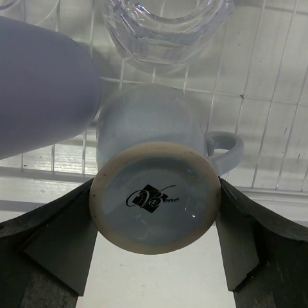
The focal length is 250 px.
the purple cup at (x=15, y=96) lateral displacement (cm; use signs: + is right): -5.0
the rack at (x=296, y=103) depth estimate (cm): 26.6
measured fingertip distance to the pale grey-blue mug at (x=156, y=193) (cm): 3.0
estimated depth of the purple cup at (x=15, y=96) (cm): 9.0
